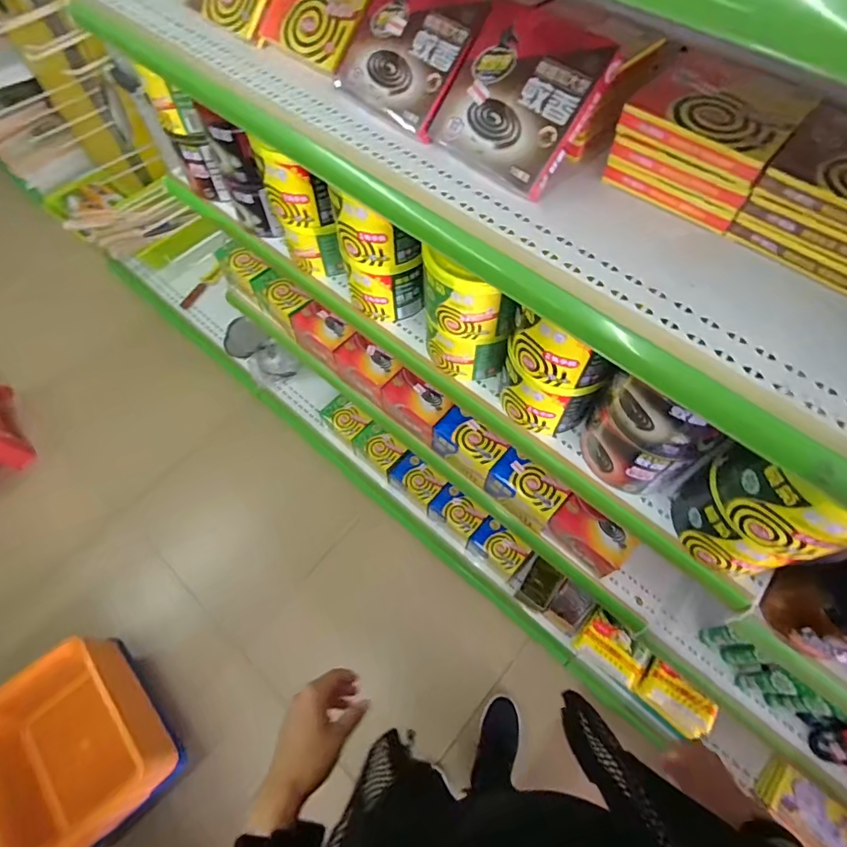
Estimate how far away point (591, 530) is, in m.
0.884
